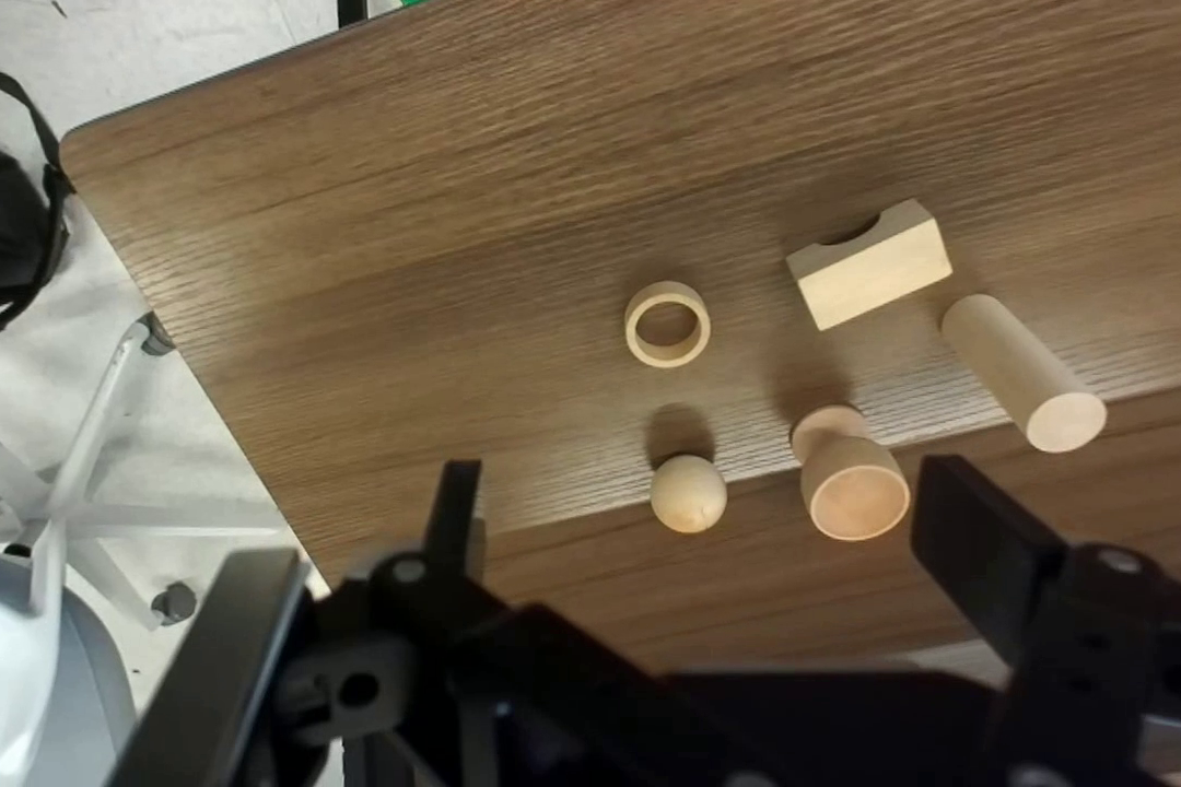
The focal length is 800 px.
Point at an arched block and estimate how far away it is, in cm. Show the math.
Pixel: (872, 266)
Endpoints: (858, 235), (889, 301)
Span in pixels = sqrt((889 - 858)^2 + (301 - 235)^2) = 73 px
Real span: about 3.3 cm
Distance = focal length * real span / span in pixels = 800 * 3.3 / 73 = 36.2 cm
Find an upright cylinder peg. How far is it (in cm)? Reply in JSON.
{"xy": [1024, 371], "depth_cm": 33.4}
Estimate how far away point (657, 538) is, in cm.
48.1
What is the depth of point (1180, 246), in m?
0.370
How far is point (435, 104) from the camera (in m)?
0.353
